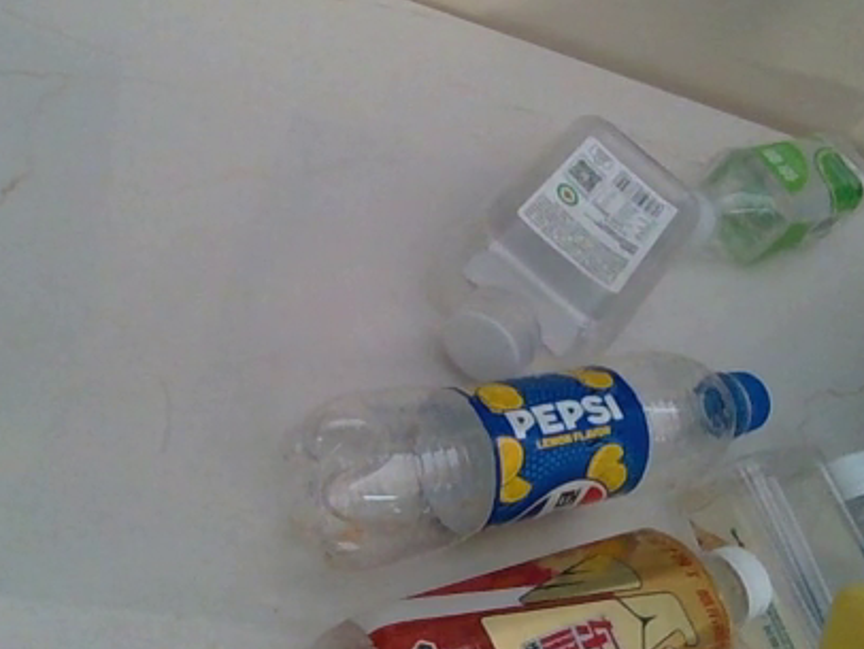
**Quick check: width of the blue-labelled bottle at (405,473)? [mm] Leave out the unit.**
52

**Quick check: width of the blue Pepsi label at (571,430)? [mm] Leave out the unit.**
52

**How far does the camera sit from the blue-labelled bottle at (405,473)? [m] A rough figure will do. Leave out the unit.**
0.29

